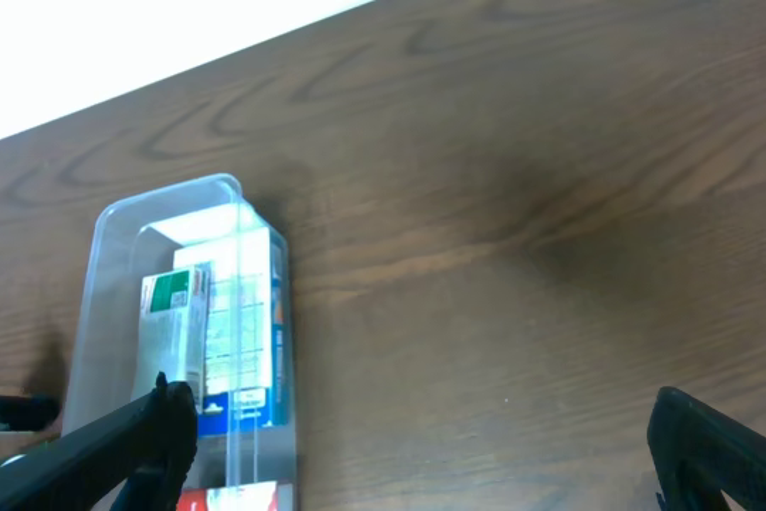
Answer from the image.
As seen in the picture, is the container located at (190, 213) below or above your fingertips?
In the picture, the container located at (190, 213) is above the fingertips.
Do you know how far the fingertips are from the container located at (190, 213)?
I estimate 14 inches.
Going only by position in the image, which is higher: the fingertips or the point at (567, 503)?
The fingertips are higher in the image.
